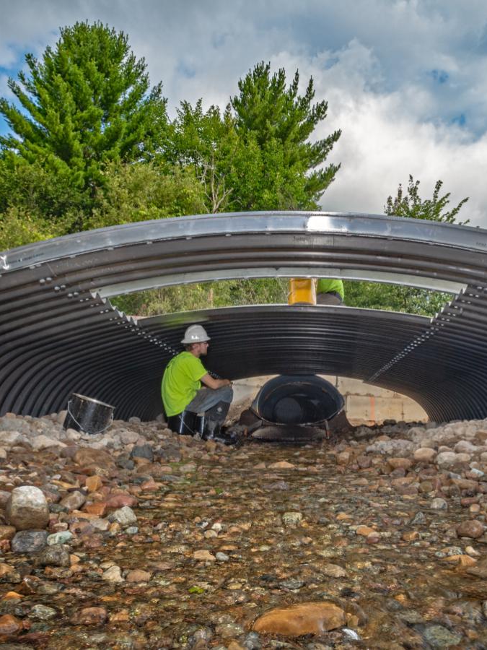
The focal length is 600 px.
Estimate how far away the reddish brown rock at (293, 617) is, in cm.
233.6
